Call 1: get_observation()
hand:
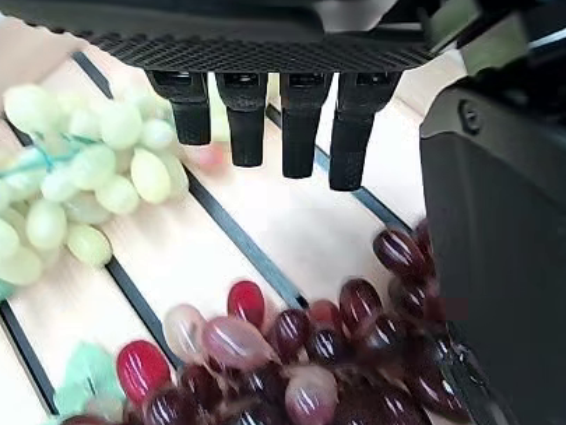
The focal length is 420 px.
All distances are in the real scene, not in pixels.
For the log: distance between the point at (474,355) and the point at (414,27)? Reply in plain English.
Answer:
About 6.1 cm, straight-line.
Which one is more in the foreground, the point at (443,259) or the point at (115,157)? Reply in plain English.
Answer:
Pretty sure it's the point at (443,259).
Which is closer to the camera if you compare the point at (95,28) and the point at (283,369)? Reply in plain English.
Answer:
The point at (95,28), I think.
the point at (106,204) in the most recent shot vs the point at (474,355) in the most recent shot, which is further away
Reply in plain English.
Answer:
The point at (106,204) in the most recent shot is further away.
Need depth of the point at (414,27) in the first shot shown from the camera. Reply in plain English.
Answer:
Roughly 6.7 cm from the viewpoint.
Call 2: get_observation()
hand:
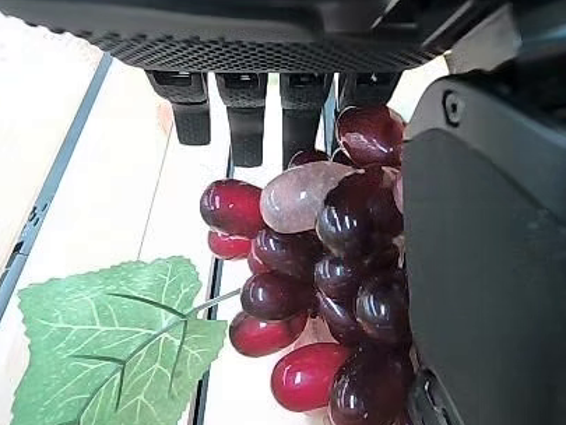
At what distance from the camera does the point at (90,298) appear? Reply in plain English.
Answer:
I'd say 15.9 cm.
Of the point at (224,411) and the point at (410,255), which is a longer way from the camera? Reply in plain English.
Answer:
The point at (224,411) sits farther back.
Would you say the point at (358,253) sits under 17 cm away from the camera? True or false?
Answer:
true
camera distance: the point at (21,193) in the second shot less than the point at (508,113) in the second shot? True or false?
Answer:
false
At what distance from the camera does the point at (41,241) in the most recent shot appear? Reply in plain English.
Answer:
22.3 cm, roughly.
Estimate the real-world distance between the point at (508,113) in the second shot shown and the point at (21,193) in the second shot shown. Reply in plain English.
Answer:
Approximately 23.8 cm.
